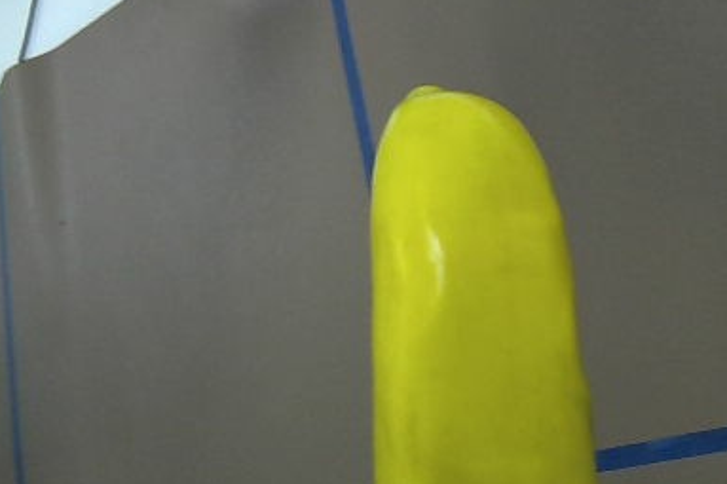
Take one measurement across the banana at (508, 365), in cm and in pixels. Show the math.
Physical span ~ 2.7 cm
Edges: (375, 367), (582, 365)
Span in pixels = sqrt((582 - 375)**2 + (367 - 365)**2) = 207 px
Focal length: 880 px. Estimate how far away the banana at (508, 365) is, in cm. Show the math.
Depth = focal length * physical span / span in pixels = 880 * 2.7 / 207 = 11.5 cm
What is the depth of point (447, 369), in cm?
10.9
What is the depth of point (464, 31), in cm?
49.6
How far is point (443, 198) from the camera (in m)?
0.118
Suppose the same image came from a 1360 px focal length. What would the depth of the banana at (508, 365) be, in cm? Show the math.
Depth = focal length * physical span / span in pixels = 1360 * 2.7 / 207 = 17.7 cm
